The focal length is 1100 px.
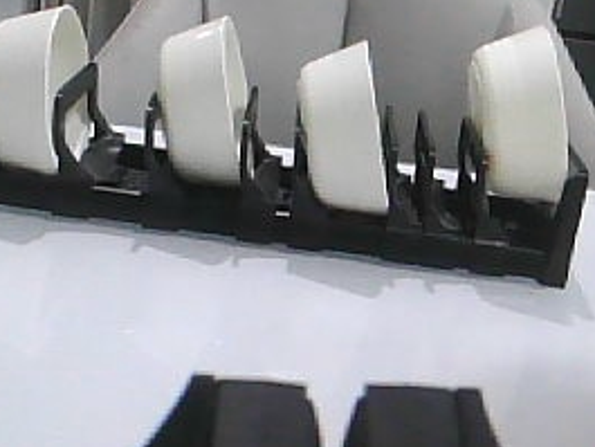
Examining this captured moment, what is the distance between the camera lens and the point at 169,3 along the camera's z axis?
998 mm

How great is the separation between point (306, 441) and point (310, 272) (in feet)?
1.899

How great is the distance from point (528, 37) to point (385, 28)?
0.367m

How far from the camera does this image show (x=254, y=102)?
77.6 centimetres

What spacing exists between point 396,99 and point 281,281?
0.441 m

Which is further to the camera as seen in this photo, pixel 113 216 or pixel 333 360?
pixel 113 216

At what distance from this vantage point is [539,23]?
40.80 inches

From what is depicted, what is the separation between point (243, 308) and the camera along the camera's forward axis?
2.039 ft

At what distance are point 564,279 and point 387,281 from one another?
0.121 metres

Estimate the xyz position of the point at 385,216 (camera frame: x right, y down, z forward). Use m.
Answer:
(0.057, -0.004, 0.719)

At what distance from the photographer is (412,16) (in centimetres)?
105.5

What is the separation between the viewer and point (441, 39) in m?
1.047

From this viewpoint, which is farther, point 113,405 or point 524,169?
point 524,169

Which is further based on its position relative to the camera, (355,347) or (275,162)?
(275,162)

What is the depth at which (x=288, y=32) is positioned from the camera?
104.9 centimetres

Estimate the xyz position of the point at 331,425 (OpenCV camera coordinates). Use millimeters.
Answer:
(16, 94, 515)

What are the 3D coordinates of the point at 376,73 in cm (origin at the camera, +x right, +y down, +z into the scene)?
(7.7, -14.6, 106.6)

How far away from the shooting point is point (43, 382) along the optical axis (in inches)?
20.43

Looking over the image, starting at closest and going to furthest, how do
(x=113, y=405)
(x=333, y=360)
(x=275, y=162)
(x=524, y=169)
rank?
(x=113, y=405)
(x=333, y=360)
(x=524, y=169)
(x=275, y=162)

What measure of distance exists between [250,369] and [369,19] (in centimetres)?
58.8

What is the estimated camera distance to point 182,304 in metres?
0.617

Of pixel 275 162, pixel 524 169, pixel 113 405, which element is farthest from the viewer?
pixel 275 162

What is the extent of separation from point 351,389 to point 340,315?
85 millimetres
